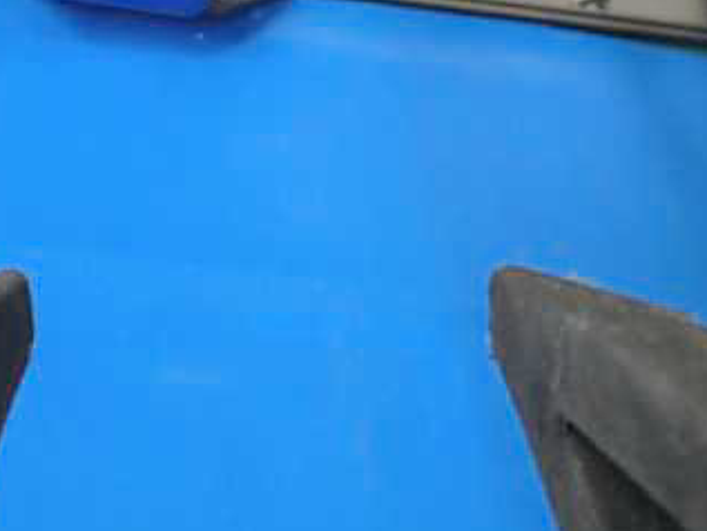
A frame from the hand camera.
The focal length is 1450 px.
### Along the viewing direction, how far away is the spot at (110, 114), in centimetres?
65.3cm

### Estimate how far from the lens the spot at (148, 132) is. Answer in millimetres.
649mm

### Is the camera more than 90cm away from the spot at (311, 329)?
no

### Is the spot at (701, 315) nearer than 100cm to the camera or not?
yes

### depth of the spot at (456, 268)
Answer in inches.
24.4in

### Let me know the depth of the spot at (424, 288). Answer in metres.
0.606m

